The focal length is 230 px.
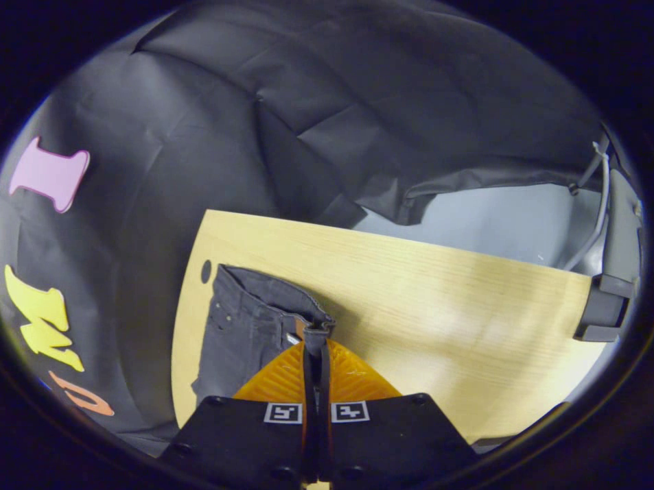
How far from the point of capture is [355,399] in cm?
7.0

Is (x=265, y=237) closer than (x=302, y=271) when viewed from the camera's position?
No

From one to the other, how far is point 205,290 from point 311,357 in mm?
373

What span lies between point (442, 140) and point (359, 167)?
1.179 feet

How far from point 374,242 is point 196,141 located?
565 millimetres

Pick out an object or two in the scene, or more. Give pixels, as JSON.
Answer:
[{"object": "cable", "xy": [602, 211]}]

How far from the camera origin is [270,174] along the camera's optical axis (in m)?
0.64

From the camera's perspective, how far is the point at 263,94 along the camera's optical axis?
0.49 metres

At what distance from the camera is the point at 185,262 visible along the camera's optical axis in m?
0.53

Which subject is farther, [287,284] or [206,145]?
[206,145]

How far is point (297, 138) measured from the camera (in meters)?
0.69

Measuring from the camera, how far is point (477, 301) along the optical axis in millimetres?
130

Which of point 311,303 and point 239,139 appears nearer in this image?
point 311,303

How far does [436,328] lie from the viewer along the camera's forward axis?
143mm

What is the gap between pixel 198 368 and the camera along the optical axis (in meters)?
0.34

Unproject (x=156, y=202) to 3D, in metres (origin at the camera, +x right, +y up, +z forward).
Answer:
(-0.439, 0.131, 0.432)

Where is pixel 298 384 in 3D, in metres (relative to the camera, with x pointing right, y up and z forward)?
(-0.012, -0.073, 0.082)

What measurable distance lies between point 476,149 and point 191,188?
3.162 ft
